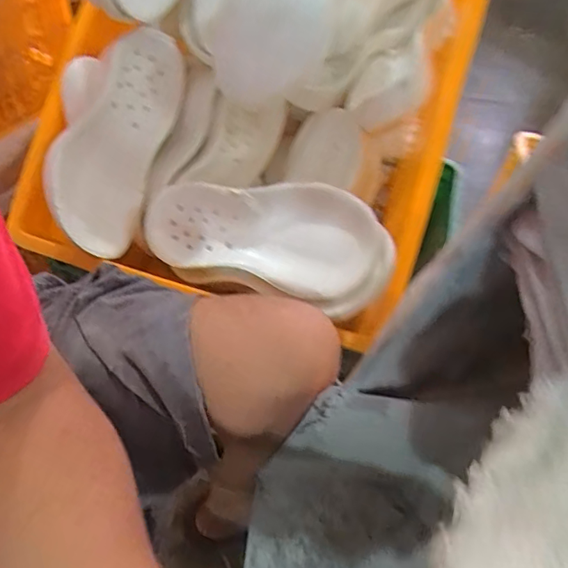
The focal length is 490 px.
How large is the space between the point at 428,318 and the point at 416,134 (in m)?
0.55

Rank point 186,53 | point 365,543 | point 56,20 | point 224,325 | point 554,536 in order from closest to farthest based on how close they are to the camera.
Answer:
point 554,536 < point 224,325 < point 365,543 < point 186,53 < point 56,20

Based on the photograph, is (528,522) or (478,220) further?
(478,220)

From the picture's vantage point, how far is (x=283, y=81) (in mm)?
617

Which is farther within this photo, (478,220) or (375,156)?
(375,156)

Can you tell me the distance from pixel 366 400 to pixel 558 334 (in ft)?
0.84

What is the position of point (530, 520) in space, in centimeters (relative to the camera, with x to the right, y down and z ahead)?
(6.4, 6.2, 13.0)

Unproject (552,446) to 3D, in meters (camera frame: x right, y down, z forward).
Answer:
(0.075, 0.045, 0.138)

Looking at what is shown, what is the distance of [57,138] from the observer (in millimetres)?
574

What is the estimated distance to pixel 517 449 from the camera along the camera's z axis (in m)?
0.14

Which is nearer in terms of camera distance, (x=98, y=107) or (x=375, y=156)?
(x=98, y=107)

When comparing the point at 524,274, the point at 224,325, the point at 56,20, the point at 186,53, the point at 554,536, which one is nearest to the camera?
the point at 554,536

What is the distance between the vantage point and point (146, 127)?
24.89 inches

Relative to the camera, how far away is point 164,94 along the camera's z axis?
64.9cm

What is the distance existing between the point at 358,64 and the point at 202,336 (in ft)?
1.88

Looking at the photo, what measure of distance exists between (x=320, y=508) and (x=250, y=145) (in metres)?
0.49

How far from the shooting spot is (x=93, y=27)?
0.60 m

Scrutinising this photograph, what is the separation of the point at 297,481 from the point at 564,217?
0.49 metres

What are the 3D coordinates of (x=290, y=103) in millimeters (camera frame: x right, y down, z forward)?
(9, -247, 675)

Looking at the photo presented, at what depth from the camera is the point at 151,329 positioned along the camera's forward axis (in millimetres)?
405

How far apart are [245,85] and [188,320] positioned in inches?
14.65

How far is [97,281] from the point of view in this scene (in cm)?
44.0

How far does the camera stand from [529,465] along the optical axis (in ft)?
0.45
